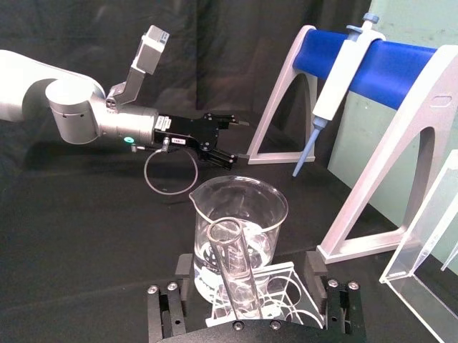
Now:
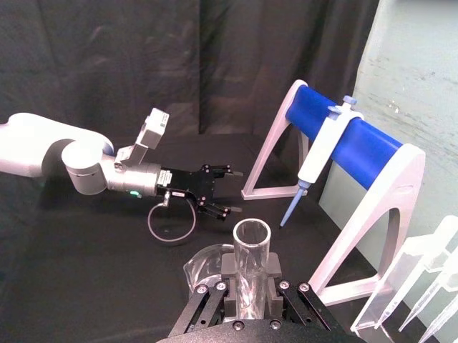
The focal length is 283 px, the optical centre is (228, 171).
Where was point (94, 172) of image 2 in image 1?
[83, 113]
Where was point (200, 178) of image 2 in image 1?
[203, 125]
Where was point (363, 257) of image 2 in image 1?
[381, 215]
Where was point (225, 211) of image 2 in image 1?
[232, 158]
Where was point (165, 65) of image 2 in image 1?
hidden
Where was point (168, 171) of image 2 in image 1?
[167, 117]
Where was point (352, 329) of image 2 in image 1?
[381, 280]
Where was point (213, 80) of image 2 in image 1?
[211, 51]
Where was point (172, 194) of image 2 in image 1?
[171, 140]
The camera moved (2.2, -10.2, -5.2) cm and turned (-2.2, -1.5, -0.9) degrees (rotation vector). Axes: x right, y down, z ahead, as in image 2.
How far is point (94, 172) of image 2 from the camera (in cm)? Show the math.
Match in image 1: (83, 113)
Lens distortion: small
Corrected for the turn = (83, 113) rotated by (2.2, 1.5, 0.9) degrees = (92, 100)
Disparity in y = 100 − 172 = -72 px
Pixels from centre = 100 − 171 = -71 px
Depth = (focal length × move down − pixels from centre × move ahead) / disparity = (283 × (-10.2) − (-71) × (-5.2)) / (-72) = (-2886.6 − 369.2) / (-72) = -3255.8 / (-72) = 45.2 cm
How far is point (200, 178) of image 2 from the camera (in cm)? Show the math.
Match in image 1: (203, 125)
Lens distortion: small
Corrected for the turn = (203, 125) rotated by (2.2, 1.5, 0.9) degrees = (211, 114)
Disparity in y = 114 − 178 = -64 px
Pixels from centre = 114 − 171 = -57 px
Depth = (focal length × move down − pixels from centre × move ahead) / disparity = (283 × (-10.2) − (-57) × (-5.2)) / (-64) = (-2886.6 − 296.4) / (-64) = -3183 / (-64) = 49.7 cm
